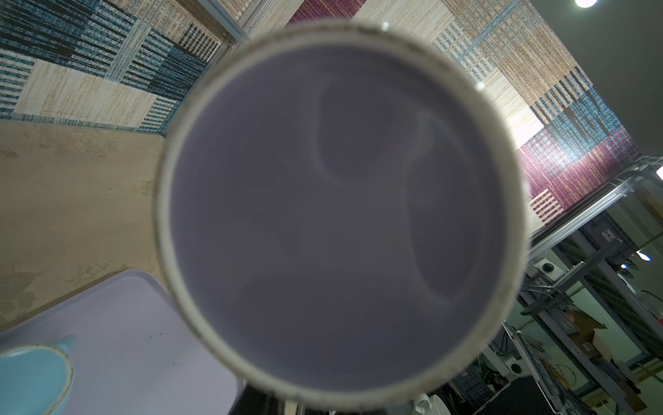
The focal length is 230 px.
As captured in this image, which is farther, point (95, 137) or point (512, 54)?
point (512, 54)

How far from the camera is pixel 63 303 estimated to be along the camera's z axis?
289 millimetres

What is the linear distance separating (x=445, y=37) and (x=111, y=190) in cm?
84.6

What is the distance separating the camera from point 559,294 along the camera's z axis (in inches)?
22.58

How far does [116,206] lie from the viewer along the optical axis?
44.6 cm

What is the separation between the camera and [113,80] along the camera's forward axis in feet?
1.714

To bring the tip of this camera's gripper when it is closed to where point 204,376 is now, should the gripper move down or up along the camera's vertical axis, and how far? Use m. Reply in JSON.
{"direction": "down", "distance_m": 0.207}

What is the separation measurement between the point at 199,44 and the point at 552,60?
91.1 cm

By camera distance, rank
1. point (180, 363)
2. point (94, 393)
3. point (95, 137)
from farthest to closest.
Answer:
point (95, 137) → point (180, 363) → point (94, 393)

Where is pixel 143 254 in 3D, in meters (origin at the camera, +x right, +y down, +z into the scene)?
(-0.318, 0.092, 0.423)

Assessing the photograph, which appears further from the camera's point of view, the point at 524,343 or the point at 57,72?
the point at 524,343

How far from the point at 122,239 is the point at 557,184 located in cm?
103.6

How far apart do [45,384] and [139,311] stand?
190 millimetres

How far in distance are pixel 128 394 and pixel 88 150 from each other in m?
0.449

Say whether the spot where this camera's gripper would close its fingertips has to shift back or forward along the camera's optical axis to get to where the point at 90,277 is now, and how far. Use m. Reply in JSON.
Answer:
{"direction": "forward", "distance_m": 0.245}

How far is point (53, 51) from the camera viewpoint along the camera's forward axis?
15.98 inches

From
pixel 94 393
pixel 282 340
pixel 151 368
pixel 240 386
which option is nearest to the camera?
pixel 282 340

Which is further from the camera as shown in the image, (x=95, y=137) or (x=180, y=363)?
(x=95, y=137)

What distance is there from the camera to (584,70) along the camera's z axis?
57.1cm

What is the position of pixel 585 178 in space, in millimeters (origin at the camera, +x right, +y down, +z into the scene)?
(719, -55, 623)

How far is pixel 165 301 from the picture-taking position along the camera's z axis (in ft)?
1.290

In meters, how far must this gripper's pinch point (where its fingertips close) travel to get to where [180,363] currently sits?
0.375

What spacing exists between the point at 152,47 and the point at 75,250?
0.446 m

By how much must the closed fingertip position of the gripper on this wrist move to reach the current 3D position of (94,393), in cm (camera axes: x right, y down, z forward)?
(-25.6, 15.8, 17.2)

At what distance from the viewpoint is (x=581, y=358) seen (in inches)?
71.15

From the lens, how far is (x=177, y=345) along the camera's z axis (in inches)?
14.32

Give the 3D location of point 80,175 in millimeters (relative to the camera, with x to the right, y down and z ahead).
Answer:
(-443, -44, 433)
